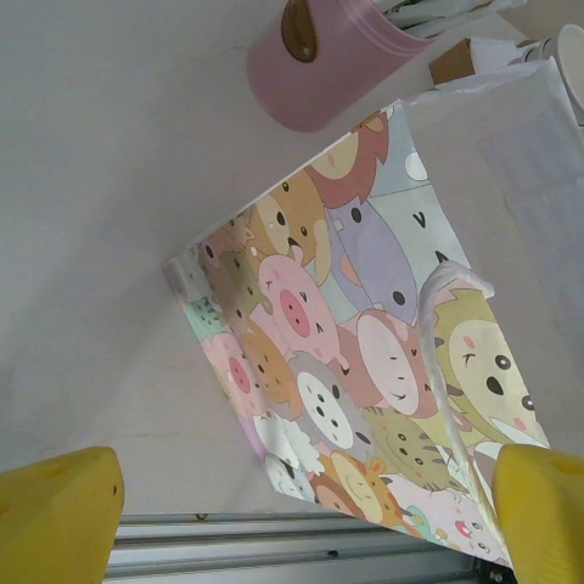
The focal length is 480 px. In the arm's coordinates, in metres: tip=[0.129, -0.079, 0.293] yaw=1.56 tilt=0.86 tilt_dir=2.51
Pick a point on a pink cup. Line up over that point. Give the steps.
Pink cup: at (325, 51)
Going straight down, the gripper lands at: (77, 417)
Error right in the image ≈ 0.142 m
Error up in the image ≈ 0.278 m
Image right, in the arm's axes = (cos(yaw), sin(yaw)) = (cos(1.56), sin(1.56)) = (0.011, 1.000)
Image up, in the arm's axes = (-sin(yaw), cos(yaw)) = (-1.000, 0.011)
Move = error right × image right + error up × image up = 0.142 × (0.011, 1.000) + 0.278 × (-1.000, 0.011) = (-0.276, 0.145) m
New position = tip + move = (0.129, -0.079) + (-0.276, 0.145) = (-0.147, 0.066) m
Distance to move = √((-0.276)² + 0.145²) = 0.312 m
Lined up to begin with (within 0.02 m)? 0.312 ≥ 0.02, so no
